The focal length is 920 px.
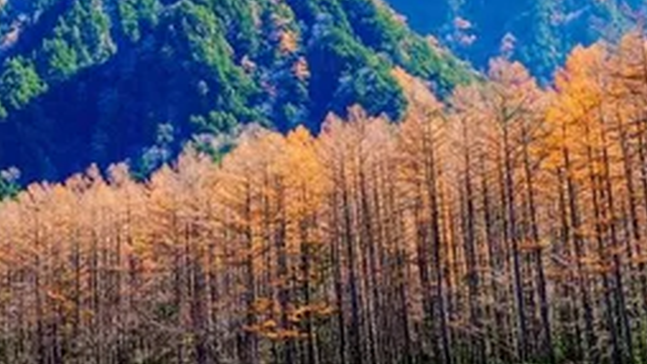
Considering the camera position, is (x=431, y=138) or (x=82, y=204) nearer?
(x=431, y=138)

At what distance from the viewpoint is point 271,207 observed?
6142 cm

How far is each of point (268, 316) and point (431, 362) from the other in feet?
40.7

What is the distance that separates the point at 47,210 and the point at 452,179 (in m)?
38.4

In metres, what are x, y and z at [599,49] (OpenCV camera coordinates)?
(13.15, -6.44, 46.16)

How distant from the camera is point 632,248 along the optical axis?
43289 millimetres

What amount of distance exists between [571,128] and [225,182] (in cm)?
2480

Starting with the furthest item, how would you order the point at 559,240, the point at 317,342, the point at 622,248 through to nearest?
the point at 317,342, the point at 559,240, the point at 622,248

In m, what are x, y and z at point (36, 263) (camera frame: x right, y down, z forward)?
(-24.20, 6.94, 76.22)

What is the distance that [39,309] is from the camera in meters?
75.2

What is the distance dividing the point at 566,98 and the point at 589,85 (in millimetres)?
1193

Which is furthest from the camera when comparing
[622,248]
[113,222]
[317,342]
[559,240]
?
[113,222]

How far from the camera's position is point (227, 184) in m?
62.2

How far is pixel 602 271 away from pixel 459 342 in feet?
50.1

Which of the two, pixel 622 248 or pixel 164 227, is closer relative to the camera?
pixel 622 248

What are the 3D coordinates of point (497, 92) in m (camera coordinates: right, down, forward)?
(8.92, -4.68, 49.24)

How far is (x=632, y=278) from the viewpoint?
4962cm

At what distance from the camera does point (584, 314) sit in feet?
155

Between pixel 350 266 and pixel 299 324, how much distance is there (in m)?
10.1

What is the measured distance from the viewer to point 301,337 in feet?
205

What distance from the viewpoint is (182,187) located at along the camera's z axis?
69.7 meters

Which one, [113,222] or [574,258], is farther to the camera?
[113,222]

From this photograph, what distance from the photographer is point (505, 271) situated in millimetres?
53341
